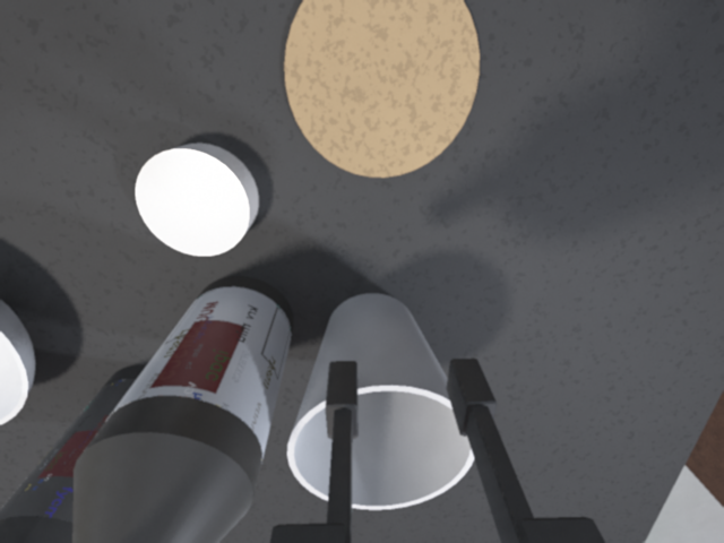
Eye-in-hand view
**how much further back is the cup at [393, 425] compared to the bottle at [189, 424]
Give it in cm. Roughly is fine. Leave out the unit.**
9

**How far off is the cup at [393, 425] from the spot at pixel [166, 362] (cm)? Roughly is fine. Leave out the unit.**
14

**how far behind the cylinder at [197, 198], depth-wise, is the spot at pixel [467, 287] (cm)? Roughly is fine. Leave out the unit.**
6

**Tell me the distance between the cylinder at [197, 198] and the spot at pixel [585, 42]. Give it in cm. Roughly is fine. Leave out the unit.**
22

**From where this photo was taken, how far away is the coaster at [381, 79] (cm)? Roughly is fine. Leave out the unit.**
18

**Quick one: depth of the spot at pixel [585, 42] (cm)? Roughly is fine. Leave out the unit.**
18

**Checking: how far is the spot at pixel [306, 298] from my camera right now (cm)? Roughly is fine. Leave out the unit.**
24

